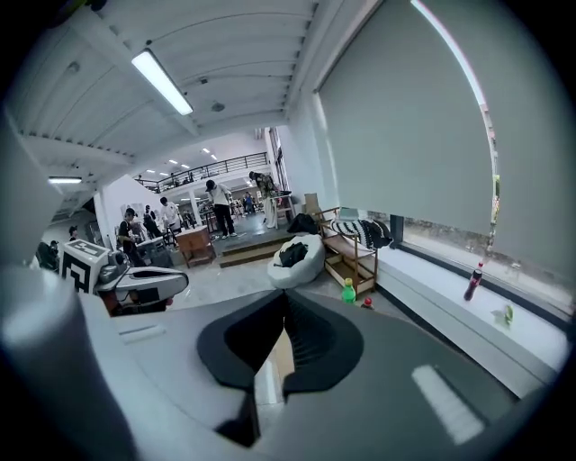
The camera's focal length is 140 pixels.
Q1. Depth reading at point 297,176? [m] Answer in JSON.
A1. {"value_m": 3.01}

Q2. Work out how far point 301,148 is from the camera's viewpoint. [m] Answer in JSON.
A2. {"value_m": 2.32}

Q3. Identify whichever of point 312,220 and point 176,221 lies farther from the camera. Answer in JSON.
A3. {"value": "point 176,221"}

